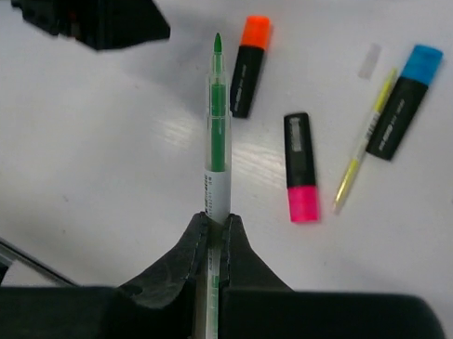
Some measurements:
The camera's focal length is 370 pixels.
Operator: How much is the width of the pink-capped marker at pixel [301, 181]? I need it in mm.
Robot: Roughly 25 millimeters.
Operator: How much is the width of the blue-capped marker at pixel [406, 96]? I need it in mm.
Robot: Roughly 25 millimeters.
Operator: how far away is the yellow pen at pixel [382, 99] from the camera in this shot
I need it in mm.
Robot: It's roughly 335 millimeters from the lens.
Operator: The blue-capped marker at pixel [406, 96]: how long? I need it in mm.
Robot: Maybe 106 millimeters.
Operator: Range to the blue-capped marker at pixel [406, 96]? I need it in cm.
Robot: The depth is 31.9 centimeters.
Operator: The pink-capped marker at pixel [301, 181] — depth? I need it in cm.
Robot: The pink-capped marker at pixel [301, 181] sits about 33.9 centimeters away.
